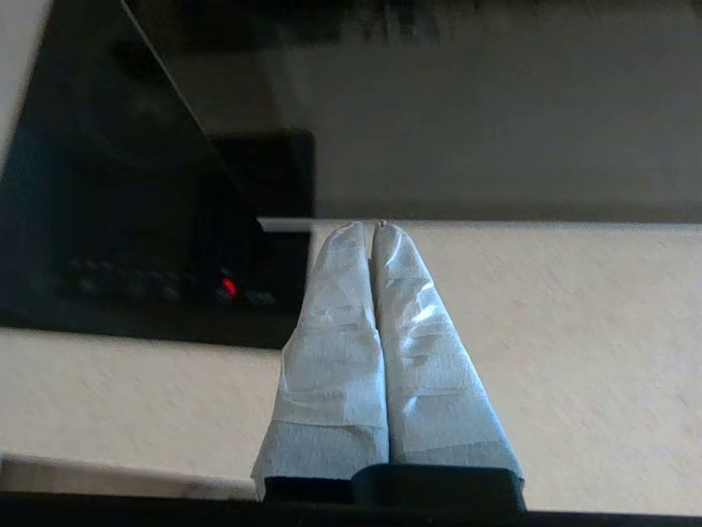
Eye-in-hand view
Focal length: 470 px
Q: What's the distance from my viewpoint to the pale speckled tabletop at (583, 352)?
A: Close to 35.9 cm.
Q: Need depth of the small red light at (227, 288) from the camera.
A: That's 37.4 cm.
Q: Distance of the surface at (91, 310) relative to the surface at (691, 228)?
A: Close to 48.9 cm.
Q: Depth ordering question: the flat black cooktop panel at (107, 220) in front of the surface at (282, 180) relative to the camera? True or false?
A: false
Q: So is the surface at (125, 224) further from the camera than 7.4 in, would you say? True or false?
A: true
